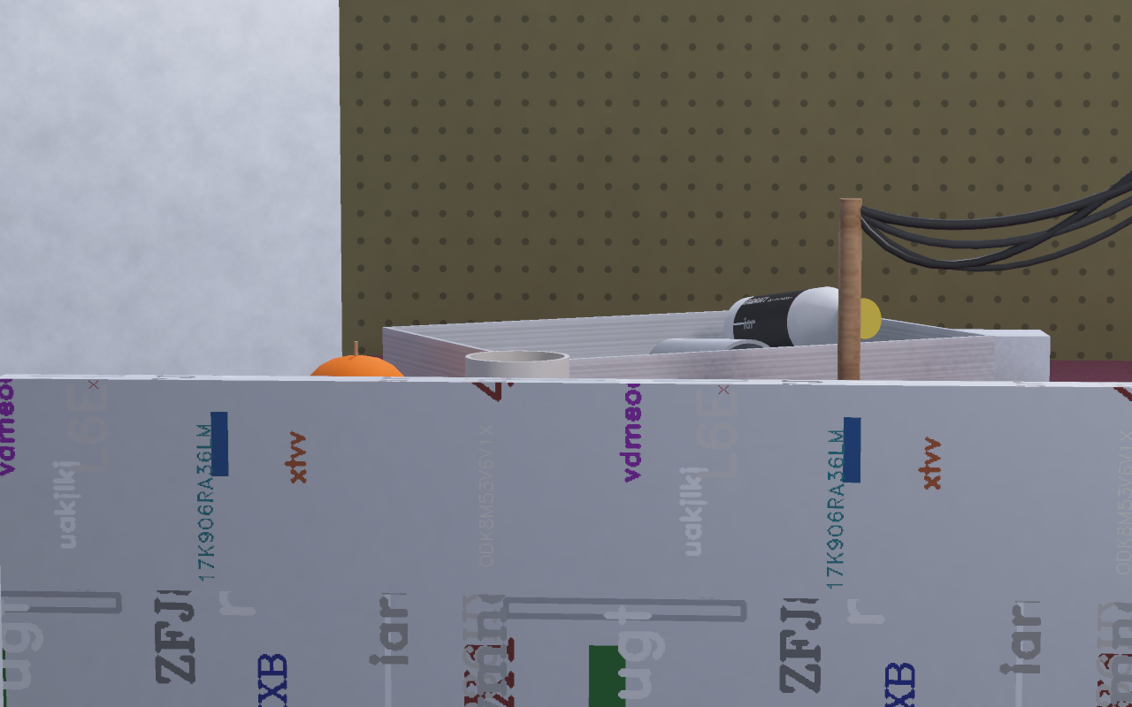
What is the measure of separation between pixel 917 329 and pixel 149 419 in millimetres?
861

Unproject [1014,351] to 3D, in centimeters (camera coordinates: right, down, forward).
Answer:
(35.5, -0.2, 205.9)

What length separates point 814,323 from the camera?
193.5 centimetres

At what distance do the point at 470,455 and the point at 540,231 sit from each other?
117.6 cm

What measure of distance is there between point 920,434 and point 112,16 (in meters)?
2.943

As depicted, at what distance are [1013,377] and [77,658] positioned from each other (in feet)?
3.195

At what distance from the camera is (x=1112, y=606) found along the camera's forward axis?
50.06 inches

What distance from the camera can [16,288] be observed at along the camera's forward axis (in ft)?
13.200

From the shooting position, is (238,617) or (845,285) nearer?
(238,617)

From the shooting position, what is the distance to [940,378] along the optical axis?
190.5 cm

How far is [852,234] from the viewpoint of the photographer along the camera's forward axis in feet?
5.492

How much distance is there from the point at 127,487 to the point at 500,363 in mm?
352

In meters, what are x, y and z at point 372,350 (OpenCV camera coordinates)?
(-0.183, -0.003, 2.469)

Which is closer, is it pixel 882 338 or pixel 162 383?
pixel 162 383

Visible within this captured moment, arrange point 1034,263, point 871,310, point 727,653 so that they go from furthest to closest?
point 871,310
point 1034,263
point 727,653

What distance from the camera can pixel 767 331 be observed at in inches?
78.09

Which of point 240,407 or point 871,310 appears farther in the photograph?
point 871,310

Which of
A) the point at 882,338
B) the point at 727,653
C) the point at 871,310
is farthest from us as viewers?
the point at 882,338

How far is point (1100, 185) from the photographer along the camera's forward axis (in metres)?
2.411

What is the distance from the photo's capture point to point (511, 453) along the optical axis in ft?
4.204

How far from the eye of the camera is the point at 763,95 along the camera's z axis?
2420 mm

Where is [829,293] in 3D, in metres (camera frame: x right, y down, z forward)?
(0.197, -0.045, 1.943)

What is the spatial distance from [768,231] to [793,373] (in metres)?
0.601
